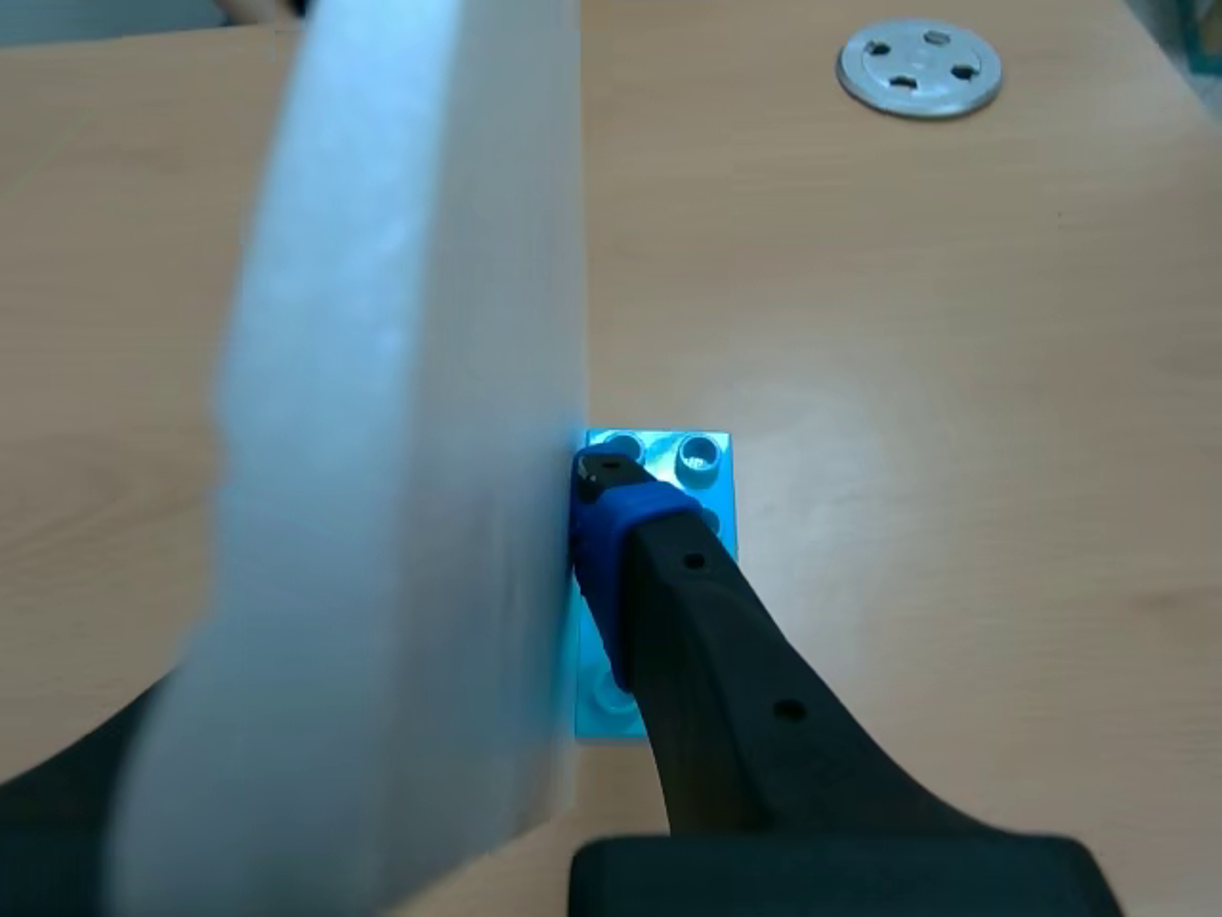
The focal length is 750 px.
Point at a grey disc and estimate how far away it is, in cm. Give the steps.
Position in the image: (913, 67)
Endpoints: (837, 68), (1001, 68)
Span in the image = 1001 - 837 = 164 px
True span: about 8.3 cm
Distance from the camera = focal length * true span / span in the image = 750 * 8.3 / 164 = 38.0 cm
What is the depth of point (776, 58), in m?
0.39
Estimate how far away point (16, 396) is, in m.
0.28
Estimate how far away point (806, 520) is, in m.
0.26
